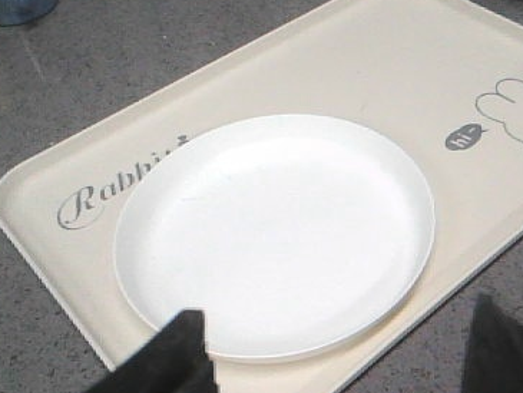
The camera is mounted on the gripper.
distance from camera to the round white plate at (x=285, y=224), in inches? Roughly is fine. 17 inches
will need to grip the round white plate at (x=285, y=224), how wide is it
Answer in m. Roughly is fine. 0.18 metres
